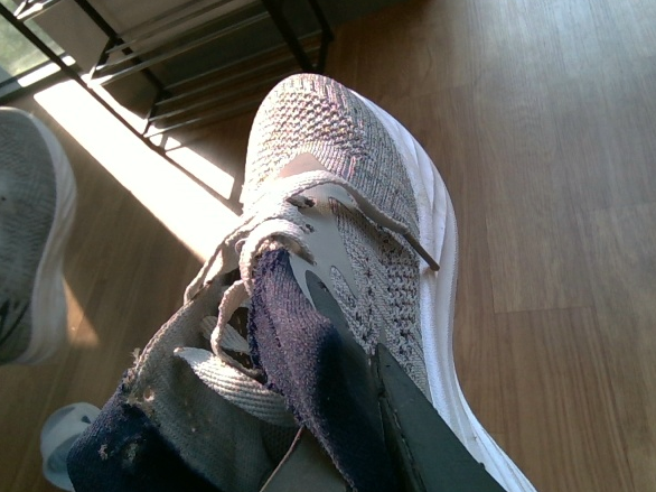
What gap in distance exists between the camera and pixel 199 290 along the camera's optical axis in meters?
0.115

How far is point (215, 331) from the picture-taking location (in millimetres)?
105

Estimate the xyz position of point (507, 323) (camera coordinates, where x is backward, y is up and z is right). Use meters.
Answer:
(-0.552, -0.097, 0.225)

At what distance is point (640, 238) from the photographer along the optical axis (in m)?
0.538

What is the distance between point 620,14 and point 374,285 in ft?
2.780

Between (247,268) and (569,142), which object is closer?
(247,268)

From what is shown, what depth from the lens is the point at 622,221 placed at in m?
0.557

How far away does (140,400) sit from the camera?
0.098m

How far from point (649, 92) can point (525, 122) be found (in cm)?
16.4

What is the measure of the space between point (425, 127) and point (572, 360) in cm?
43.9

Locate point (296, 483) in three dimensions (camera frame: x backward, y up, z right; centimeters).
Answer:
(-6.0, -3.2, -0.4)

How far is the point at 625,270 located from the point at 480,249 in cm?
17.1

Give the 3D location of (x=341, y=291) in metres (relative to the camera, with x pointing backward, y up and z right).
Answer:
(-0.112, -0.012, 0.004)

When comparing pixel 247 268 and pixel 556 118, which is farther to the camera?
pixel 556 118

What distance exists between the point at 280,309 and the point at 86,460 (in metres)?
0.060

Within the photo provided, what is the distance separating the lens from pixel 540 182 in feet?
2.071

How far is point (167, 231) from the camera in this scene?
0.939m

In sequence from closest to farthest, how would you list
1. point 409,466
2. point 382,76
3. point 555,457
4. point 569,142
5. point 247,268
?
point 409,466
point 247,268
point 555,457
point 569,142
point 382,76

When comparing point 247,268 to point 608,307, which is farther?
point 608,307

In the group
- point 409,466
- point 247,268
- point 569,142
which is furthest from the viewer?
point 569,142

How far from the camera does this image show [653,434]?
17.27 inches

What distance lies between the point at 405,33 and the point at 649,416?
0.811 metres

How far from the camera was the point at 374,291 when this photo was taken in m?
0.131
